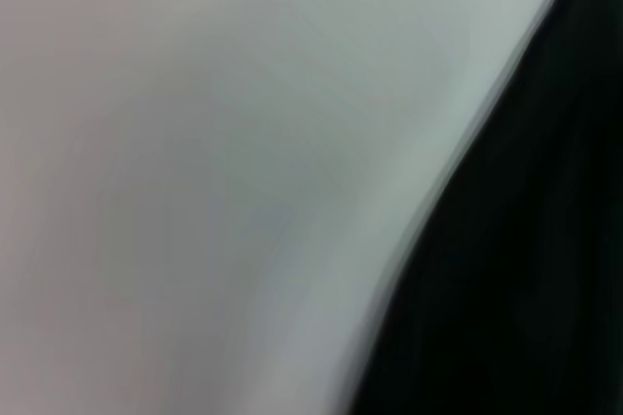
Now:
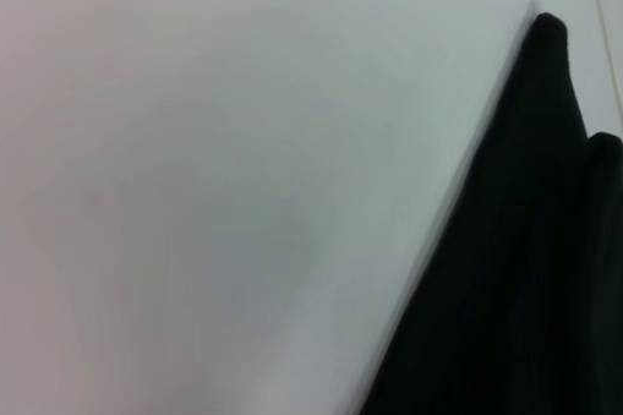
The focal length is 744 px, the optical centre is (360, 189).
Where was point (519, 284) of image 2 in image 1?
[553, 180]
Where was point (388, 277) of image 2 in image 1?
[440, 142]
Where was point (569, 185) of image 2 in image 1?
[609, 95]
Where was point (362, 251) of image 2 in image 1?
[423, 108]
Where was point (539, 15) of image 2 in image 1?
out of view
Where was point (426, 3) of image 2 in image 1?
out of view
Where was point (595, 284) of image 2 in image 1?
out of view
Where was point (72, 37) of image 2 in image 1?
out of view
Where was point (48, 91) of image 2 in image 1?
out of view
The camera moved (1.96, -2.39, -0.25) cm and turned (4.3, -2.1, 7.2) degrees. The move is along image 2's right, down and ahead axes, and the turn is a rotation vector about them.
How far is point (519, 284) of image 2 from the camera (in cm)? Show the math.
Same point in image 1: (553, 180)
Lens distortion: small
Corrected for the turn = (553, 180) rotated by (-4.3, 2.1, -7.2) degrees = (583, 210)
Disparity in y = 210 − 284 = -74 px
Pixels from centre = 210 − 189 = 21 px
Depth = (focal length × move down − pixels from centre × move ahead) / disparity = (744 × (-2.39) − 21 × (-0.25)) / (-74) = (-1778.16 − (-5.25)) / (-74) = -1772.91 / (-74) = 24.0 cm
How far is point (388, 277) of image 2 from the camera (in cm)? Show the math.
Same point in image 1: (440, 142)
Lens distortion: small
Corrected for the turn = (440, 142) rotated by (-4.3, 2.1, -7.2) degrees = (464, 186)
Disparity in y = 186 − 277 = -91 px
Pixels from centre = 186 − 189 = -3 px
Depth = (focal length × move down − pixels from centre × move ahead) / disparity = (744 × (-2.39) − (-3) × (-0.25)) / (-91) = (-1778.16 − 0.75) / (-91) = -1778.91 / (-91) = 19.5 cm
